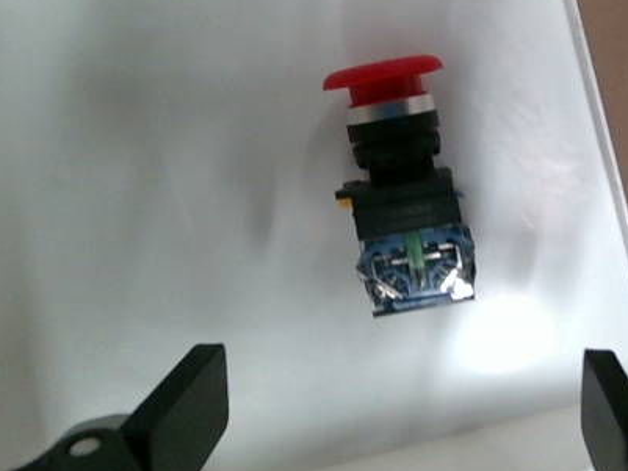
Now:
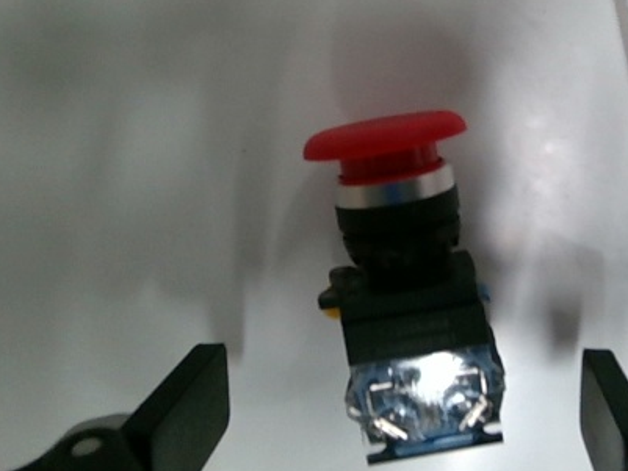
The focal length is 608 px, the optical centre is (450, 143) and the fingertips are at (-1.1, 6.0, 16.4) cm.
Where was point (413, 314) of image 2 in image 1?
[405, 201]
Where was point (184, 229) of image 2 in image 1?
[232, 151]
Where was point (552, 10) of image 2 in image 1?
out of view
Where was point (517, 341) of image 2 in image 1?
[490, 253]
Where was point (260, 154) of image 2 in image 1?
[290, 97]
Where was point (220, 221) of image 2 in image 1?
[259, 146]
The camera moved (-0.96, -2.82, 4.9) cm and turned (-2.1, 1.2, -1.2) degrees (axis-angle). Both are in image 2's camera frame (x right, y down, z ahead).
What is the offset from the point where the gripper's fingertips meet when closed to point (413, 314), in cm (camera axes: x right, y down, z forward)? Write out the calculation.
Same point in image 1: (405, 201)
Lens distortion: small
Corrected for the turn = (405, 201) rotated by (2.1, -1.2, 1.2) degrees = (391, 178)
Shift in y = 178 - 314 = -136 px
Pixels from centre = 178 - 143 = 35 px
Depth = (focal length * move down - pixels from centre * move ahead) / shift = (608 * (-2.82) - 35 * 4.9) / (-136) = (-1714.56 - 171.5) / (-136) = -1886.06 / (-136) = 13.9 cm
Right of the camera = (x - centre x) * depth / focal length = (413 - 450) * 13.9 / 608 = -0.8 cm
Down from the camera = (y - centre y) * depth / focal length = (314 - 143) * 13.9 / 608 = 3.9 cm
Offset = (right, down, depth) - fingertips = (-0.8, 3.9, 13.9) - (-1.1, 6.0, 16.4) = (0.3, -2.1, -2.5) cm
Between the fingers? no
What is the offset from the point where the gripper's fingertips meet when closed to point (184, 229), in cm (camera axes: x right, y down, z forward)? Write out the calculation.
Same point in image 1: (232, 151)
Lens distortion: small
Corrected for the turn = (232, 151) rotated by (2.1, -1.2, 1.2) degrees = (218, 124)
Shift in y = 124 - 229 = -105 px
Pixels from centre = 124 - 143 = -19 px
Depth = (focal length * move down - pixels from centre * move ahead) / shift = (608 * (-2.82) - (-19) * 4.9) / (-105) = (-1714.56 - (-93.1)) / (-105) = -1621.46 / (-105) = 15.4 cm
Right of the camera = (x - centre x) * depth / focal length = (184 - 450) * 15.4 / 608 = -6.7 cm
Down from the camera = (y - centre y) * depth / focal length = (229 - 143) * 15.4 / 608 = 2.2 cm
Offset = (right, down, depth) - fingertips = (-6.7, 2.2, 15.4) - (-1.1, 6.0, 16.4) = (-5.6, -3.8, -1.0) cm
Between the fingers? no
